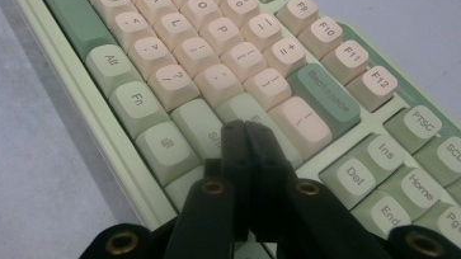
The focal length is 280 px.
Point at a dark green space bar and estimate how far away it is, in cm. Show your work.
Pixel: (84, 29)
Endpoints: (60, 24), (90, 5)
Size in the image = sqrt((90 - 60)^2 + (24 - 5)^2) = 36 px
Real size ≈ 1.7 cm
Distance = focal length * real size / size in the image = 280 * 1.7 / 36 = 13.2 cm
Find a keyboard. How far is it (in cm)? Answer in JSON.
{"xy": [179, 59], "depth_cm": 13.0}
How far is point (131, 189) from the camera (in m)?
0.105
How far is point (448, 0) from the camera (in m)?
0.265
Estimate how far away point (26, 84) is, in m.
0.138
